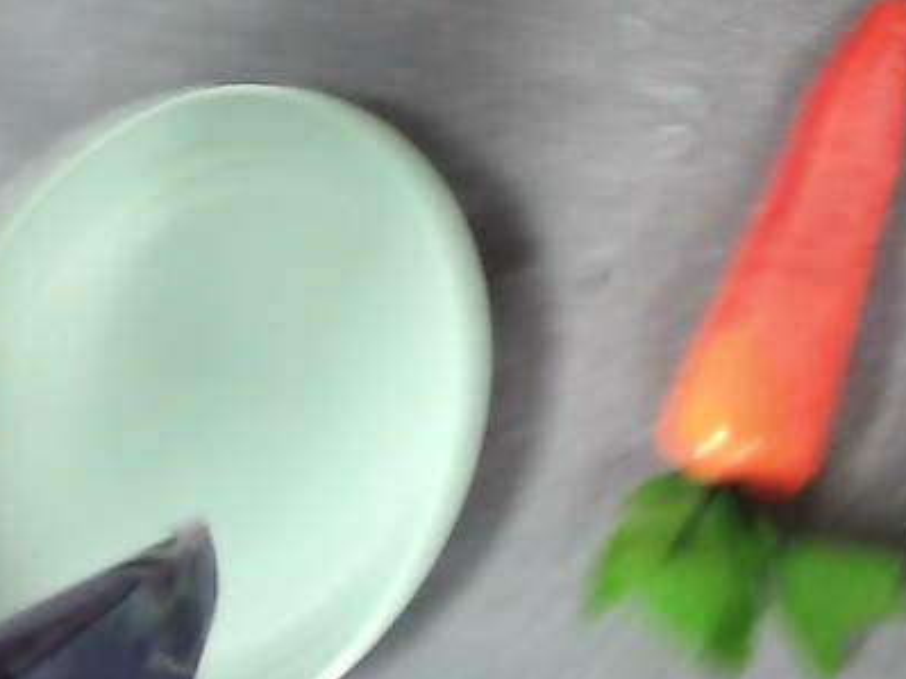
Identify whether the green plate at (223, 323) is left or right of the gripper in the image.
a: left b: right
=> a
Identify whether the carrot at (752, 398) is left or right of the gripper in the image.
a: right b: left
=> a
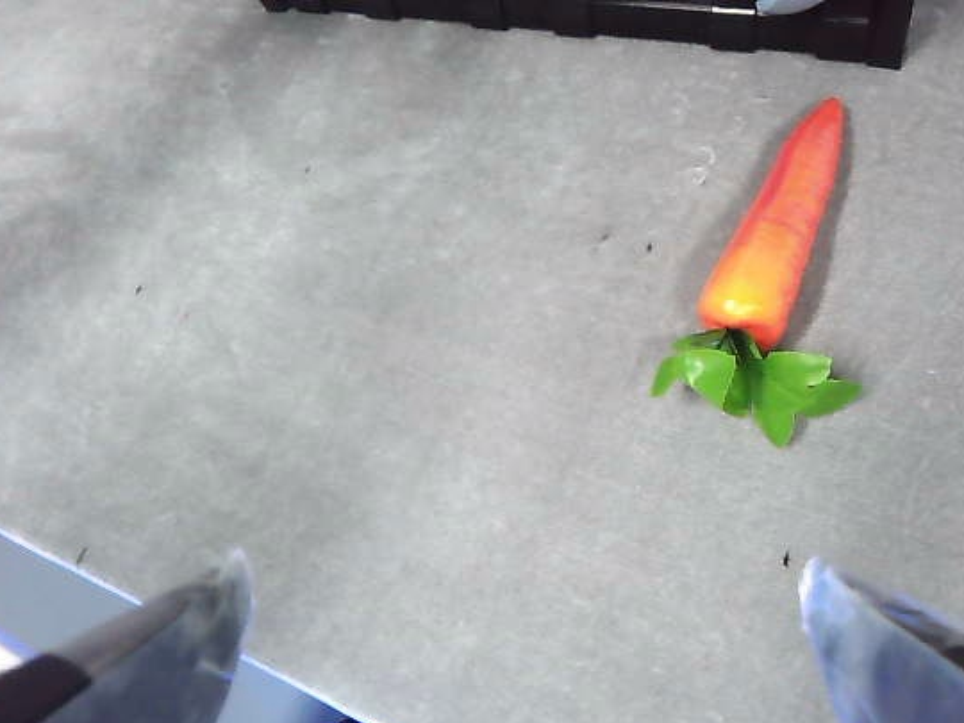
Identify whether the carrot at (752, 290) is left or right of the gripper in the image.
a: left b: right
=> b
